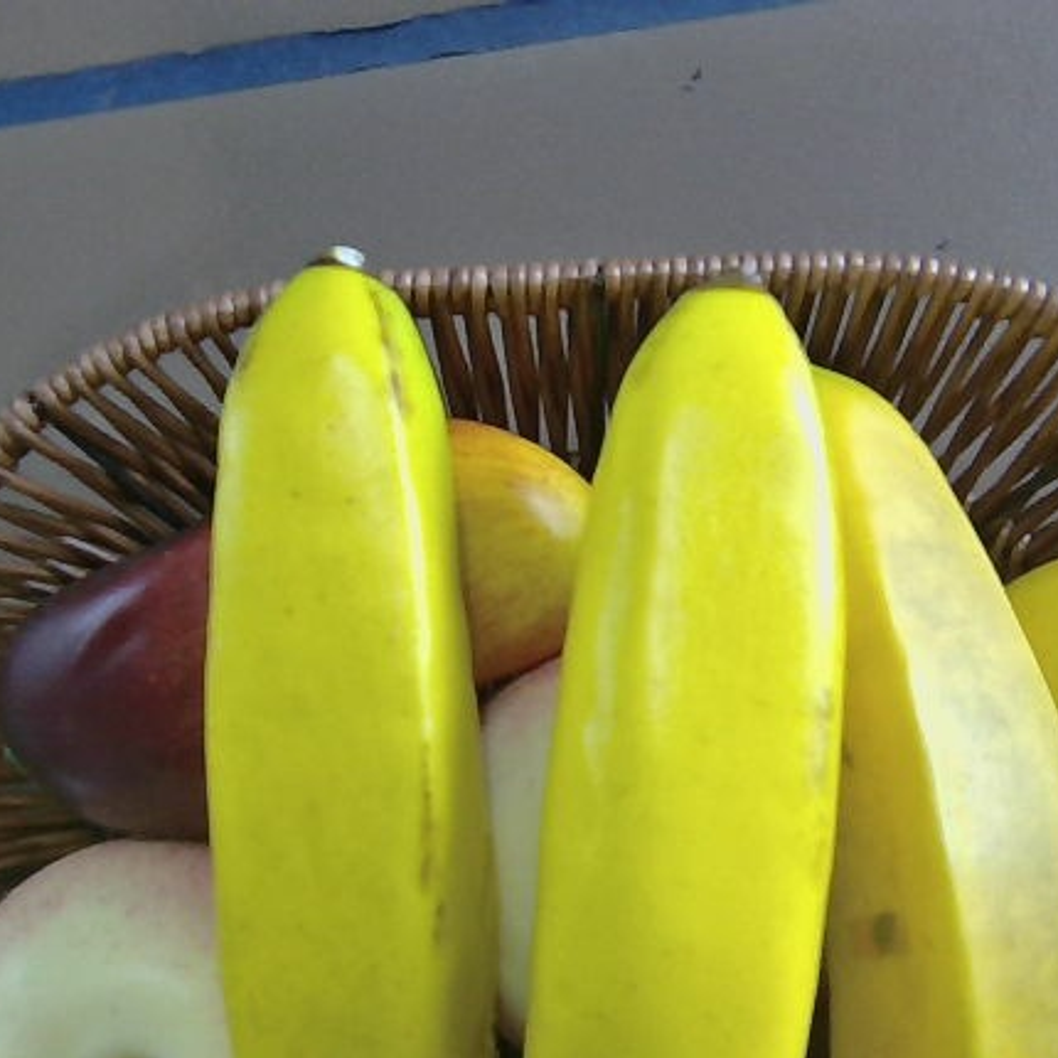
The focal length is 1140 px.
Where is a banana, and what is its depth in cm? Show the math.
Pixel: (695, 761)
Endpoints: (554, 728), (836, 749)
Apparent span = sqrt((836 - 554)^2 + (749 - 728)^2) = 283 px
True span ≈ 3.8 cm
Depth = focal length * true span / apparent span = 1140 * 3.8 / 283 = 15.3 cm
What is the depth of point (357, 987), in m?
0.16
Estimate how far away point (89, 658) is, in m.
0.20
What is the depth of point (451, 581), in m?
0.17
